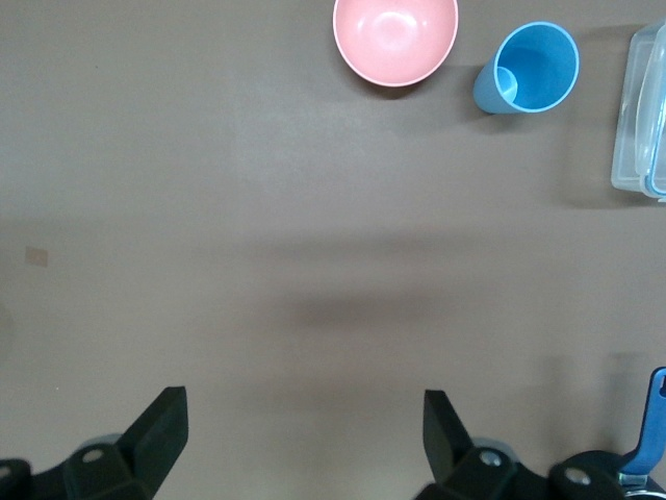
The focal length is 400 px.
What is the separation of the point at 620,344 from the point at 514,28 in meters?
0.44

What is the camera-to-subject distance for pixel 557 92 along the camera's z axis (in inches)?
16.01

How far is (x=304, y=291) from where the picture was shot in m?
0.54

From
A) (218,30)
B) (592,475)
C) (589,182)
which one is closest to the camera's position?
(592,475)

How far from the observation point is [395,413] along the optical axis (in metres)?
0.58

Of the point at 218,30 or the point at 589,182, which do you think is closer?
the point at 218,30

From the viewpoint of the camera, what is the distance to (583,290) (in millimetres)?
542

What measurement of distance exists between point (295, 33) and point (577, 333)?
1.781 feet

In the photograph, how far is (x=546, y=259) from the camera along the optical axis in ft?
1.75

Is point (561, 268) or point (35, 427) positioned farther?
point (35, 427)

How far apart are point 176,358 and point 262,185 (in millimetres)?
273

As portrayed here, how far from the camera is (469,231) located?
528mm

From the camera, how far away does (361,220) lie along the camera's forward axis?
0.53 m

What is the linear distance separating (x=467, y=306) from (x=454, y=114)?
253mm

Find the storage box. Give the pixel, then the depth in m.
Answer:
(642, 109), 0.460 m

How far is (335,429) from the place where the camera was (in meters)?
0.58

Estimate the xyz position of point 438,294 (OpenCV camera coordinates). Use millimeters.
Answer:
(139, 58, 545)

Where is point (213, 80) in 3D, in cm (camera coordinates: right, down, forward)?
(-15.0, -21.1, 49.4)
